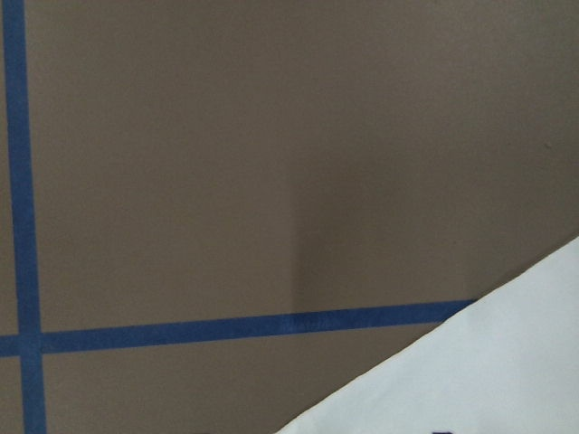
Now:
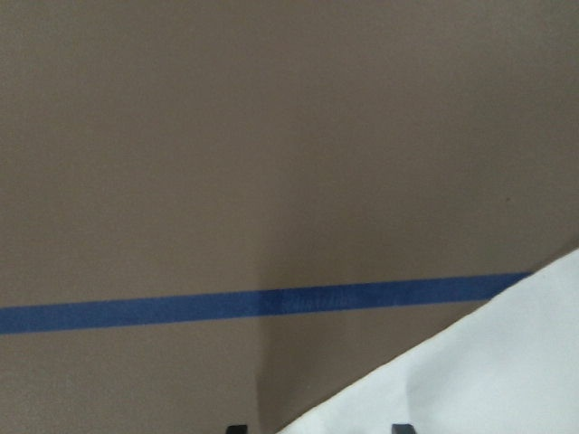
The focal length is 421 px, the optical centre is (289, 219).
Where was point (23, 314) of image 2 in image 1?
[74, 336]
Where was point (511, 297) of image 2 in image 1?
[461, 319]
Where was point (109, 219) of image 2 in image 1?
[144, 260]
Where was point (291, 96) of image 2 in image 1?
[286, 165]
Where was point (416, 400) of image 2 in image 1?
[388, 404]
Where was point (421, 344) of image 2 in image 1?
[390, 358]
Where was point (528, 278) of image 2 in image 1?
[474, 303]
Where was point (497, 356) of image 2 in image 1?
[451, 367]
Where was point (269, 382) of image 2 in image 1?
[270, 390]
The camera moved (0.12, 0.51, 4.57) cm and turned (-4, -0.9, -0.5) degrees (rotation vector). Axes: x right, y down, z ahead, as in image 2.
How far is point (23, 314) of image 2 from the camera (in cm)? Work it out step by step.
In image 1: (74, 336)
Lens distortion: small
Without the rotation = (74, 336) rotated by (4, 0.9, 0.5) degrees = (85, 302)
Parallax in x = 85 − 23 = 62 px
Pixels from centre = 85 − 289 = -204 px
Depth = (focal length × move right − pixels from centre × move ahead) ÷ parallax = (421 × 0.12 − (-204) × 4.57) ÷ 62 = (50.52 − (-932.28)) ÷ 62 = 982.8 ÷ 62 = 15.9 cm
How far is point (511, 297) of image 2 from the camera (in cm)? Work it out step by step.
In image 1: (461, 319)
Lens distortion: small
Without the rotation = (461, 319) rotated by (4, 0.9, 0.5) degrees = (466, 290)
Parallax in x = 466 − 511 = -45 px
Pixels from centre = 466 − 289 = 177 px
Depth = (focal length × move right − pixels from centre × move ahead) ÷ parallax = (421 × 0.12 − 177 × 4.57) ÷ (-45) = (50.52 − 808.89) ÷ (-45) = -758.37 ÷ (-45) = 16.9 cm
